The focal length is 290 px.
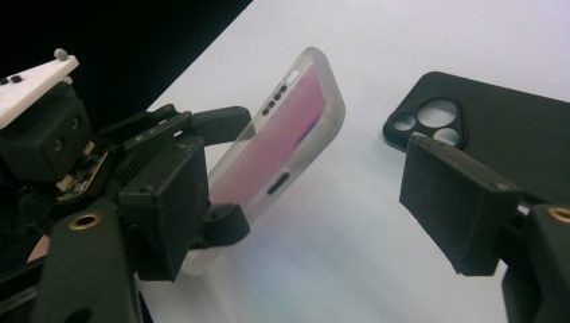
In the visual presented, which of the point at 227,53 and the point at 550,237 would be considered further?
the point at 227,53

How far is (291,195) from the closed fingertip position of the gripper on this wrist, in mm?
160

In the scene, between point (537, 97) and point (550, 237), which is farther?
point (537, 97)

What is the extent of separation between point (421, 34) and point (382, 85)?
0.071 meters

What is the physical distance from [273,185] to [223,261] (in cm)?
16.5

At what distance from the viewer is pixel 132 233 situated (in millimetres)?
71

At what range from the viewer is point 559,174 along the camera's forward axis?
178 millimetres

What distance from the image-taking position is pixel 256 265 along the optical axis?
0.250 metres

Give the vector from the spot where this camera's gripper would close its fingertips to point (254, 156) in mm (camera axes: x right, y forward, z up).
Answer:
(-27, 68, 9)

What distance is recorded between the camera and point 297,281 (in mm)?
227

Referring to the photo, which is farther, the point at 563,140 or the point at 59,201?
the point at 563,140

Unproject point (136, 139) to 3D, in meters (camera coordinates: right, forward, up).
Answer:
(-0.096, 0.189, 0.014)

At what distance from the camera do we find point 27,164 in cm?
14.4

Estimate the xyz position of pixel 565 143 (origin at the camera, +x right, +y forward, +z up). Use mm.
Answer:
(178, 184, 11)

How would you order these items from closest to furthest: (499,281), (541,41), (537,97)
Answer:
(499,281) < (537,97) < (541,41)

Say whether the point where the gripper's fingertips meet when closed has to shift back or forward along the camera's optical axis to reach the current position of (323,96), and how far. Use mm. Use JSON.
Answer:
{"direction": "forward", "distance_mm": 18}

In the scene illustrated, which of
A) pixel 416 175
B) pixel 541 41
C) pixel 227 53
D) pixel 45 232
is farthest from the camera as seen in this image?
pixel 227 53

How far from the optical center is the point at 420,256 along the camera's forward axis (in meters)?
0.197

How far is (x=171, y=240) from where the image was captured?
0.247ft

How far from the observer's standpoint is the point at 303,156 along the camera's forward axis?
122 millimetres

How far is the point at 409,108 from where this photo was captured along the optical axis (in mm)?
247

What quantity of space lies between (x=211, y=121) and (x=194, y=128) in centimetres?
1.3

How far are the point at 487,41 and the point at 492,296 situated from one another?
21.5cm

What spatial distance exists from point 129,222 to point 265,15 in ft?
1.512

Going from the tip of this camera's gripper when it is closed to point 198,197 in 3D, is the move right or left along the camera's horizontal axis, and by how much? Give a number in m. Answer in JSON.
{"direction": "left", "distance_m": 0.037}

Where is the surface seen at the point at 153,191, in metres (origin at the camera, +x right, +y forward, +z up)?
(-0.031, 0.070, -0.007)

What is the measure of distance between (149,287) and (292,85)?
0.821ft
